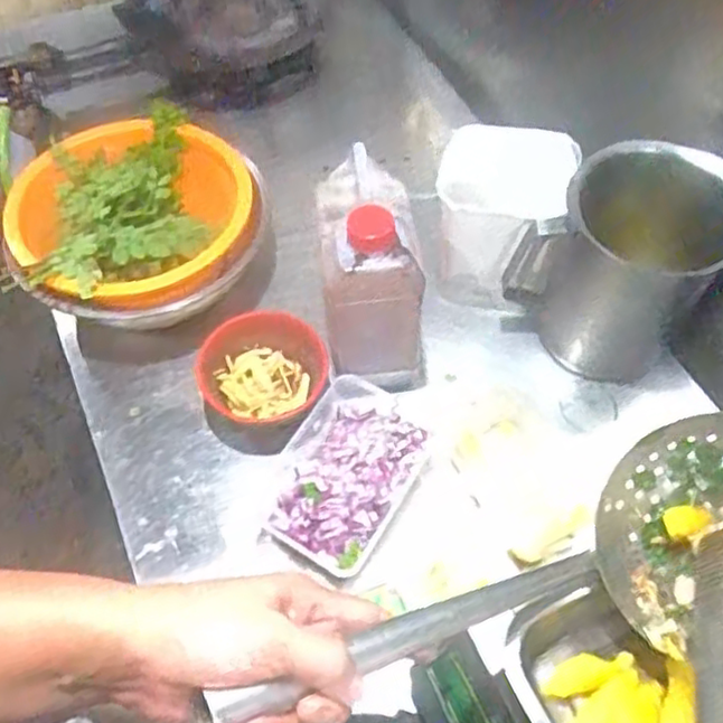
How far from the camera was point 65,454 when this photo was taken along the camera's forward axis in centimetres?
145.8

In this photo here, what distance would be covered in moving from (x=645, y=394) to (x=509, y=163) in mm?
276

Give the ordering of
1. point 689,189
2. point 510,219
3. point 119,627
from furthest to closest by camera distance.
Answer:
point 510,219 > point 689,189 > point 119,627

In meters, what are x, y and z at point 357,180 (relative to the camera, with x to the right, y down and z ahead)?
(-0.004, -0.163, 0.665)

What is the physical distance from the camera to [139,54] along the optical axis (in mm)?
972

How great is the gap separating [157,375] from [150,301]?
3.62 inches

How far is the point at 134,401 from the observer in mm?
771

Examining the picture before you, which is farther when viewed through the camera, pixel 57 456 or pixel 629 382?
pixel 57 456

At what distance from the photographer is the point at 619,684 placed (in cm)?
48.7

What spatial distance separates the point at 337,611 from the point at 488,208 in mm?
434

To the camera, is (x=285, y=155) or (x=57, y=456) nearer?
(x=285, y=155)

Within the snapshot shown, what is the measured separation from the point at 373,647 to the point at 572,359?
50.0cm

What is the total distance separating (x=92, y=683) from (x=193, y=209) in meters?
0.637

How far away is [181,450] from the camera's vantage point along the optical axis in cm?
74.6

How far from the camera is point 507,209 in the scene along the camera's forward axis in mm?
694

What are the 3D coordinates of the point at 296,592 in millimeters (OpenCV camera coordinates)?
(-33, 118, 375)

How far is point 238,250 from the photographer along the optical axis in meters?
0.780

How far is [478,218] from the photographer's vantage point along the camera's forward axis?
27.72 inches

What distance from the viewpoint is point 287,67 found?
1.033m

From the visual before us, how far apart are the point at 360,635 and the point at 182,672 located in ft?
0.316

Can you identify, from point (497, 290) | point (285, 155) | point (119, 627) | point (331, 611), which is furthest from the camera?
point (285, 155)

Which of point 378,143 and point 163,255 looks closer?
point 163,255

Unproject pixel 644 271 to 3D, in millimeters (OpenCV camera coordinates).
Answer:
(256, -82, 667)
